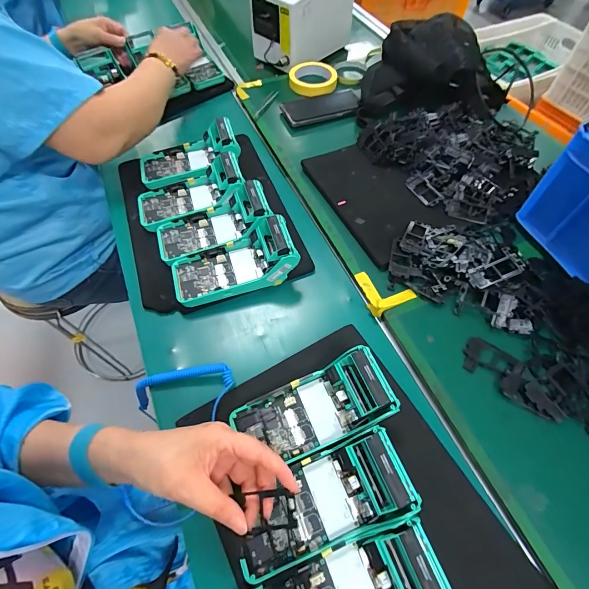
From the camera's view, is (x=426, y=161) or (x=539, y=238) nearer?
(x=539, y=238)

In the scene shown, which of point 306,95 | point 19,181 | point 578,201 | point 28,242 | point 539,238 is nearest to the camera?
point 578,201

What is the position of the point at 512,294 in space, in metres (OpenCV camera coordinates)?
(0.282, 0.000, 0.434)

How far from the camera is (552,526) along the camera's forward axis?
330 mm

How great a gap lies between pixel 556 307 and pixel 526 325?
48mm

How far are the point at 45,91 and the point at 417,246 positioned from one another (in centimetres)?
55.7

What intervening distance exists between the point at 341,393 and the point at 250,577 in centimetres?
18.5

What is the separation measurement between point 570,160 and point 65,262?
0.85 m

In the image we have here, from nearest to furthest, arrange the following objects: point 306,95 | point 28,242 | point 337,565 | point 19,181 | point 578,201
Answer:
point 337,565
point 578,201
point 19,181
point 28,242
point 306,95

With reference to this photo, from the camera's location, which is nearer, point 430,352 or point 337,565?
point 337,565

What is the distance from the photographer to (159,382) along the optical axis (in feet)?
1.33

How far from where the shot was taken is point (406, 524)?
285 millimetres

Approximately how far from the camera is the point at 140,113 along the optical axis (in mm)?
560

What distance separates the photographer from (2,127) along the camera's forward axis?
444 millimetres

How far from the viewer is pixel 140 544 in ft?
1.21

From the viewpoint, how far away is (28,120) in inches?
17.67

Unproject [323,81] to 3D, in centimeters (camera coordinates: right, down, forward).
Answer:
(6.3, -46.7, 73.6)

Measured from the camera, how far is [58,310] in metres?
0.80

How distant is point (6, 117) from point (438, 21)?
725 mm

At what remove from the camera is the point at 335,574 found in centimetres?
30.6

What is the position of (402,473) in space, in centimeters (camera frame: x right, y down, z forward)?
(9.7, 16.0, 30.0)

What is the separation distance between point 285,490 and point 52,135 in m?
0.56

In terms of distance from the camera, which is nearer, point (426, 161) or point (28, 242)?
point (426, 161)
